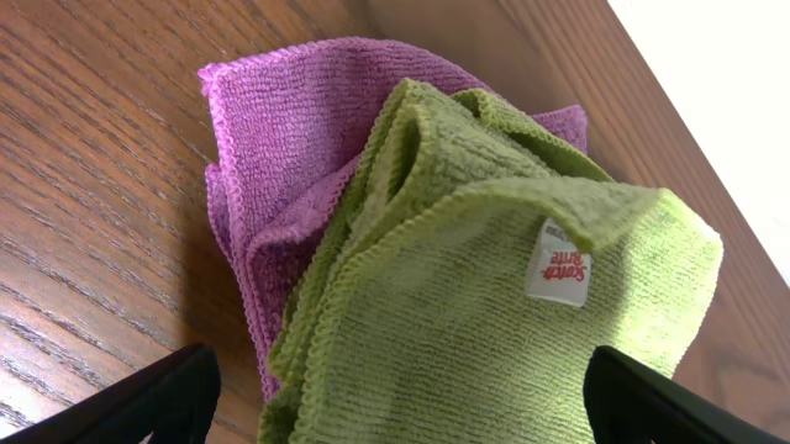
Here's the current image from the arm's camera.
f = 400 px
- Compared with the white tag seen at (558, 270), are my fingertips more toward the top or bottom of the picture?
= bottom
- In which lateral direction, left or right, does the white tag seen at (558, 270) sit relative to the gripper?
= right
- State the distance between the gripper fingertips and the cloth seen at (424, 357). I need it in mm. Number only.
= 12
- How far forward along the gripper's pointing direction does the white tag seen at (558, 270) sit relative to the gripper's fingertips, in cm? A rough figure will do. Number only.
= 2
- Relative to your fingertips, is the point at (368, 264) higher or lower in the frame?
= higher
